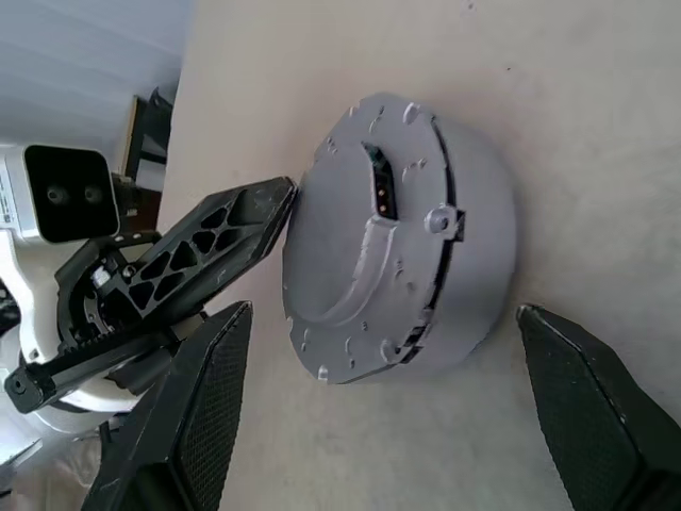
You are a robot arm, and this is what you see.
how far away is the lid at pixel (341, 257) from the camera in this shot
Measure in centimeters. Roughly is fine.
11 cm
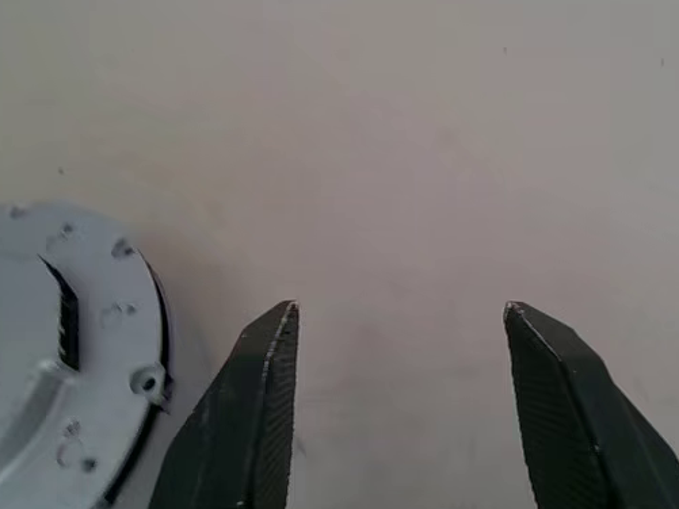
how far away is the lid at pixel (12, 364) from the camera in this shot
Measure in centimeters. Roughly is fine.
11 cm
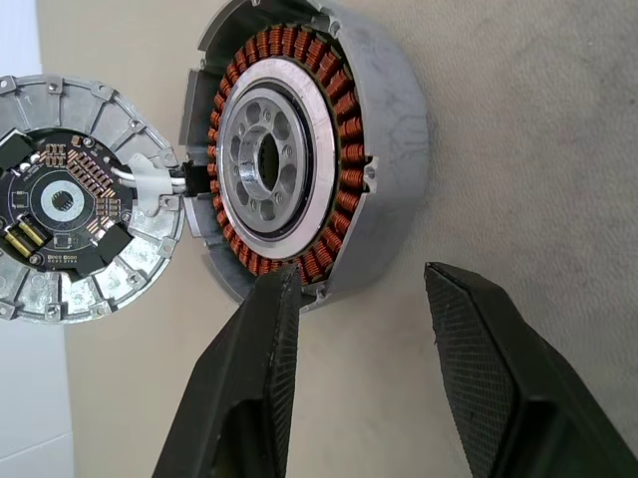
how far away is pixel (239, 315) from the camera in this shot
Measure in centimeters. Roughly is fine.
8 cm
